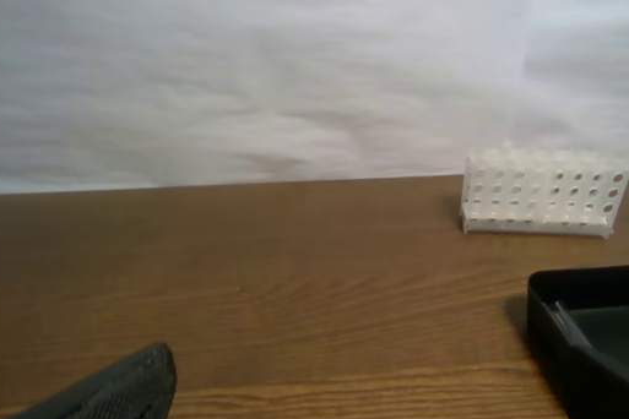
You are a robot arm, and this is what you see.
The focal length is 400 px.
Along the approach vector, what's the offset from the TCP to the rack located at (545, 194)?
37.8 cm

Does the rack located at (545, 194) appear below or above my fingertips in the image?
above

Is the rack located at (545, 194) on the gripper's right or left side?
right

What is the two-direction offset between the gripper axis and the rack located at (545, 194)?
20.5 cm right, then 10.8 cm down

